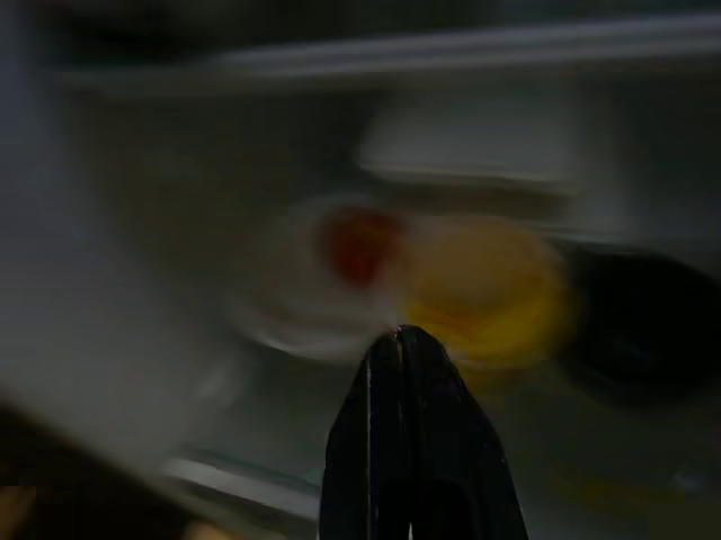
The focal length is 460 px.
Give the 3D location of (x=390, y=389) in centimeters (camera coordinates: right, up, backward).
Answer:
(0.6, -2.3, -8.3)

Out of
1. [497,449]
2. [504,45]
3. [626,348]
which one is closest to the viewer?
[497,449]

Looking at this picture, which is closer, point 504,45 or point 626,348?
point 504,45

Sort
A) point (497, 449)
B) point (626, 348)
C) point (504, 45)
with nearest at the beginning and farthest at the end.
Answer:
point (497, 449)
point (504, 45)
point (626, 348)

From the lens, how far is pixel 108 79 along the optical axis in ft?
0.747

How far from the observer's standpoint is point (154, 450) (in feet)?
0.969

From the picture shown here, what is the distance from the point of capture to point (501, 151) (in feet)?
1.031

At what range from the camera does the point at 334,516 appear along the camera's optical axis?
0.064m

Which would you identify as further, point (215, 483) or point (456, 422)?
point (215, 483)

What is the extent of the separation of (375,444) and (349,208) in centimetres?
30.7

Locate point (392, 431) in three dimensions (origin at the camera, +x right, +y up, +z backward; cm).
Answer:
(0.5, -2.7, -7.4)

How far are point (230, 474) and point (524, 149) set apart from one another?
0.294m

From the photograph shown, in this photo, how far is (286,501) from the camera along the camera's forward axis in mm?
278

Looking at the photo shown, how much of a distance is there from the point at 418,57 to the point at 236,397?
281 mm

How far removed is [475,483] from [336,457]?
2.2 centimetres

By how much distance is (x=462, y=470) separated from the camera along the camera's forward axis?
67 mm

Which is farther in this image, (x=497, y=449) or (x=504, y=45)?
(x=504, y=45)

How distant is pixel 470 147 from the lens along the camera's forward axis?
322mm

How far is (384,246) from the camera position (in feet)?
1.160

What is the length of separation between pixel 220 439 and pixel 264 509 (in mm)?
68

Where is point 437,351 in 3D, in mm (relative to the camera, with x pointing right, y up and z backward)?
(16, -18, -91)

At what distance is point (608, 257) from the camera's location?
11.27 inches

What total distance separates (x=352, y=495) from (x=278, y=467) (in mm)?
276
